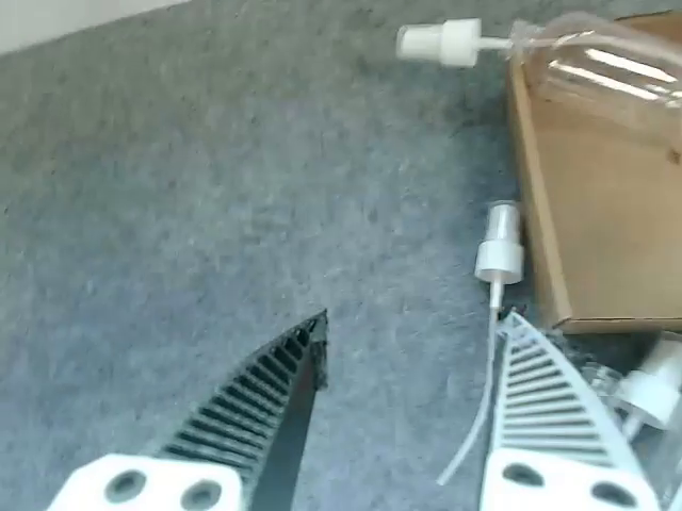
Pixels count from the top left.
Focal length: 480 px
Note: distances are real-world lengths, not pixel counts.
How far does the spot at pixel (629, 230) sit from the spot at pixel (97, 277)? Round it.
31 centimeters.
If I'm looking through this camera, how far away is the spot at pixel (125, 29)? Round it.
36 centimeters.
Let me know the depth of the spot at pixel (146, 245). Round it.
31 centimeters.
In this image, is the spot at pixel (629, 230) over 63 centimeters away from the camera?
No.
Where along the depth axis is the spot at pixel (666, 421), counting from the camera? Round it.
21 centimeters.
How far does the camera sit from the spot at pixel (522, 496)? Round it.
7 centimeters.
